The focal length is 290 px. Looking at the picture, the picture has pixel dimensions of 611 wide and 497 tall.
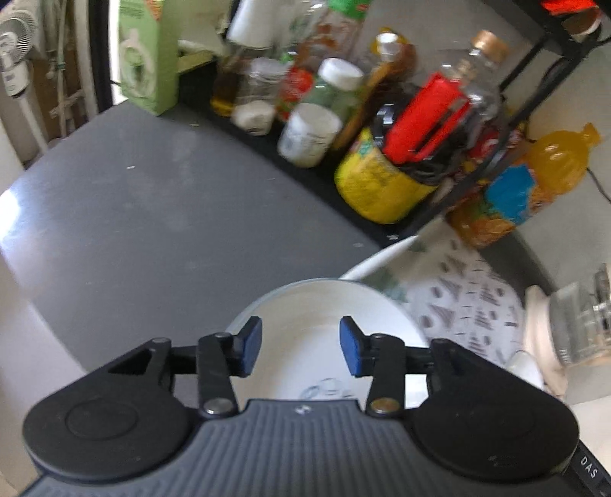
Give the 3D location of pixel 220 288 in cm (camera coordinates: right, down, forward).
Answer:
(-7.4, 3.0, 25.1)

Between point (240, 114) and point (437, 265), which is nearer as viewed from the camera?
point (240, 114)

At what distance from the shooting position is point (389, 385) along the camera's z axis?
0.223 feet

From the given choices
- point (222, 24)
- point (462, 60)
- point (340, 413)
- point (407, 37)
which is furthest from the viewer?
point (222, 24)

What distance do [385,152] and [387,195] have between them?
0.05m

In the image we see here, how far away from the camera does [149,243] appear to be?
244mm

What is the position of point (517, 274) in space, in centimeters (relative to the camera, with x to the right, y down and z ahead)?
(39.5, 3.5, 41.2)

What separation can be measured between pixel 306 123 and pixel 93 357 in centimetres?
31.0

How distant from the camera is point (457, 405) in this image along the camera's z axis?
5.5cm

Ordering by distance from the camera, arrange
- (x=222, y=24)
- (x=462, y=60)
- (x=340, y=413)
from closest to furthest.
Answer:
(x=340, y=413) < (x=462, y=60) < (x=222, y=24)

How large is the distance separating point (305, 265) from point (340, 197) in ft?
0.29

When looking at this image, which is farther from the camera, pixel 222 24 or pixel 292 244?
pixel 222 24

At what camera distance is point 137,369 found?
0.255 ft

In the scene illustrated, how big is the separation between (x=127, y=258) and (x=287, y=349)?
170mm

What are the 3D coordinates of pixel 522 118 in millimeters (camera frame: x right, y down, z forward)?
(194, -120, 172)

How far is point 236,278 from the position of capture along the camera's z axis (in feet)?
0.85

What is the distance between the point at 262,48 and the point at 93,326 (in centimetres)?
32.8

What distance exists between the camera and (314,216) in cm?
32.0

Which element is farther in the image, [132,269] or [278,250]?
[278,250]

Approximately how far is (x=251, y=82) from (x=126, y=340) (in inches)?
11.13

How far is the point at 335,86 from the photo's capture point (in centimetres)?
24.6

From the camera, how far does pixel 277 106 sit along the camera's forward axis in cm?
30.8

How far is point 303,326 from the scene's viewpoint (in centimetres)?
24.2
